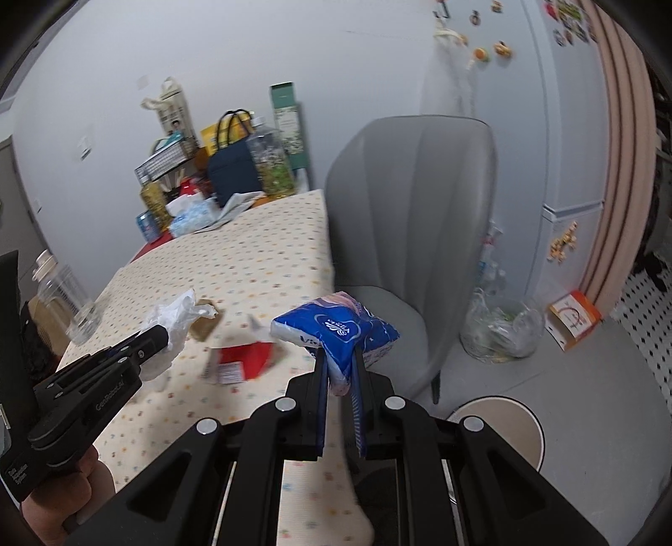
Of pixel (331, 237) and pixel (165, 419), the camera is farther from pixel (331, 237).
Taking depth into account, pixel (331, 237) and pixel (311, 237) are 294 mm apart.
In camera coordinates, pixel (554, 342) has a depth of 833 mm.
